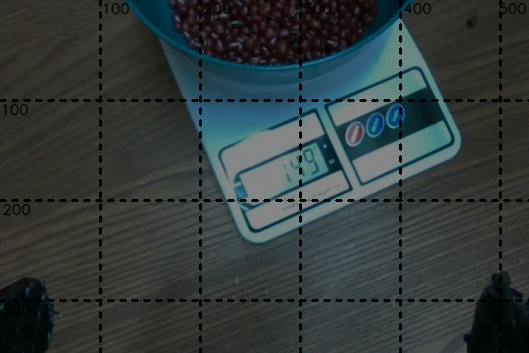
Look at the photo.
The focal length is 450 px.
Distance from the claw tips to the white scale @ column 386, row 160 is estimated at 0.201 meters.
